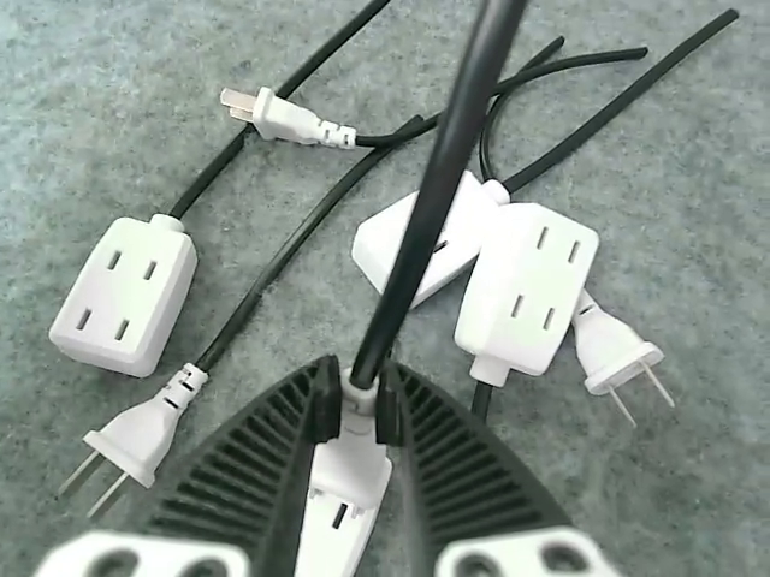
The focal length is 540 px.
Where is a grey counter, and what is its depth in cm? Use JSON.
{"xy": [96, 96], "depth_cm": 23.3}
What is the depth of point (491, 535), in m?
0.081
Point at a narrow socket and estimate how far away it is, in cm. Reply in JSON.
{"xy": [339, 518], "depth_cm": 15.0}
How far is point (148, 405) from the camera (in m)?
0.175
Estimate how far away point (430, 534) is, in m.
0.084
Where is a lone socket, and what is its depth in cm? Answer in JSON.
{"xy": [123, 296], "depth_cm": 17.6}
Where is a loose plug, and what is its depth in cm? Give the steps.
Location: (614, 350)
Edges: (593, 393), (638, 335)
Span in pixels = √((638 − 593)² + (393 − 335)²) = 73 px
Actual span ≈ 2.3 cm
Depth = focal length × actual span ÷ span in pixels = 540 × 2.3 ÷ 73 = 17.0 cm
